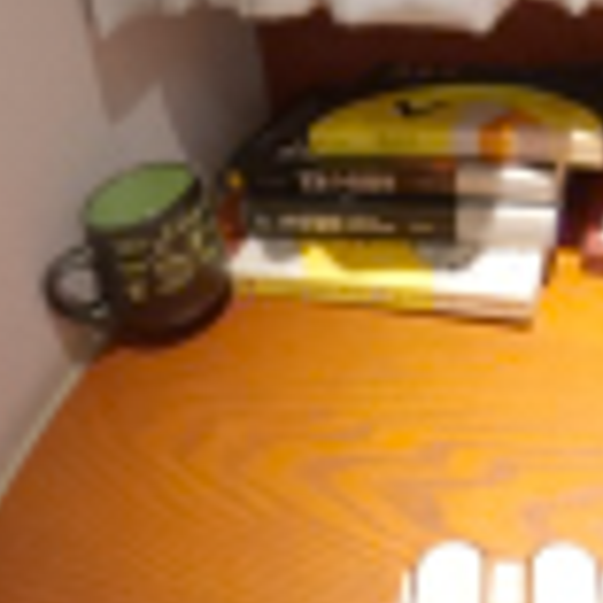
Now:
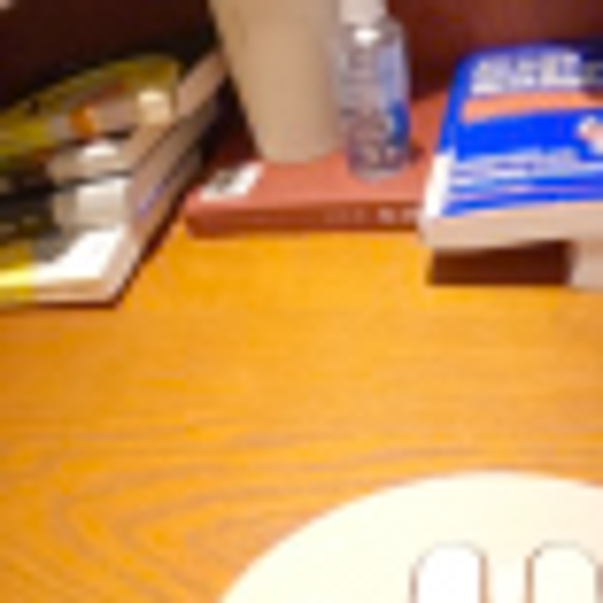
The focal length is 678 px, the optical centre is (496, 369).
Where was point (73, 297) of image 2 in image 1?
[484, 311]
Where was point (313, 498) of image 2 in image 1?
out of view
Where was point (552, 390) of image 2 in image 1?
out of view
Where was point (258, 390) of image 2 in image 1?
out of view
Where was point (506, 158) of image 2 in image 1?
out of view
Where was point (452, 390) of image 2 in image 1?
out of view
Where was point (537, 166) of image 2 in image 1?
out of view
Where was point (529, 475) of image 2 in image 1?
out of view
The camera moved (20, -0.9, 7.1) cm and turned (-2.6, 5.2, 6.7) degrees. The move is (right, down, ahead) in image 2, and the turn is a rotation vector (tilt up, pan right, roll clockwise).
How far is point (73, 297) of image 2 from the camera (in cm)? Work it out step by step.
Same point in image 1: (484, 311)
Lens distortion: too large to triangulate
Depth ≈ 34.5 cm
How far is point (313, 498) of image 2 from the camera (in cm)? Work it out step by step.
Same point in image 1: out of view, so can't triangulate
Depth ≈ 26.9 cm
